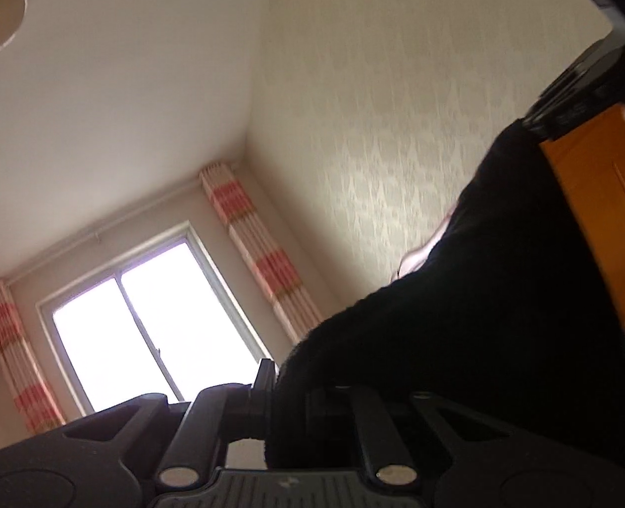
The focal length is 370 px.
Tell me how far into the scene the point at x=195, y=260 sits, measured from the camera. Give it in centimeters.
269.7 cm
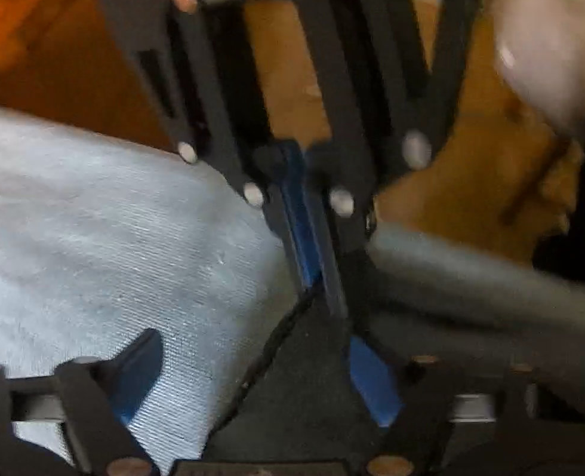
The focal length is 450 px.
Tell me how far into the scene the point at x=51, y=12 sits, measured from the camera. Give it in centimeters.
28.2 cm
